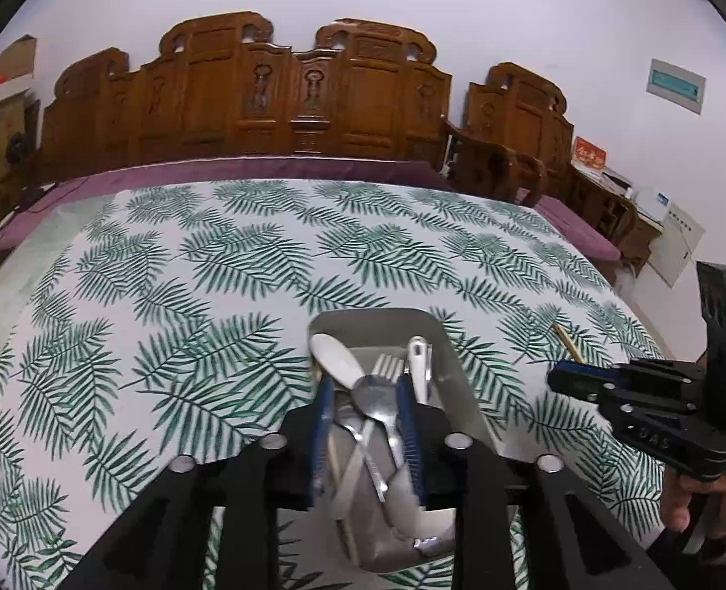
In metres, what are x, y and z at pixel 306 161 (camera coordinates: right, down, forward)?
(-0.217, -0.513, 1.082)

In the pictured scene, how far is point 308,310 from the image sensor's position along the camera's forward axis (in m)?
0.337

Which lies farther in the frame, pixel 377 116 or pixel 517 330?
pixel 377 116

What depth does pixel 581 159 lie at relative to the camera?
52.28 inches

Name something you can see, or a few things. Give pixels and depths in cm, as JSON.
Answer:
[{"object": "purple cushion", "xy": [267, 168], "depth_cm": 99.3}, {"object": "carved brown wooden bench", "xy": [297, 98], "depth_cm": 105.2}]

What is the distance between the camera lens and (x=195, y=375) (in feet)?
0.817

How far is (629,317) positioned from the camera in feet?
1.469

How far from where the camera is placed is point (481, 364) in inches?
12.26

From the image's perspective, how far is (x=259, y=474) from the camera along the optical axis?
0.227 feet

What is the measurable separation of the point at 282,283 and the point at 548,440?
0.350 metres

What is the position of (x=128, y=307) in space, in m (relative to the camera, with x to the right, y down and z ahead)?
(-0.286, 0.012, 0.292)

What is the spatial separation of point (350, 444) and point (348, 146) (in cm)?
121.1

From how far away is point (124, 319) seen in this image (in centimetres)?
27.8

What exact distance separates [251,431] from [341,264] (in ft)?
0.830

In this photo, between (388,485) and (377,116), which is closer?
(388,485)

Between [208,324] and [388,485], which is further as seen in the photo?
[208,324]

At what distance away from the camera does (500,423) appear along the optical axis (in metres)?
0.258

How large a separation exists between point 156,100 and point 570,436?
163.8cm
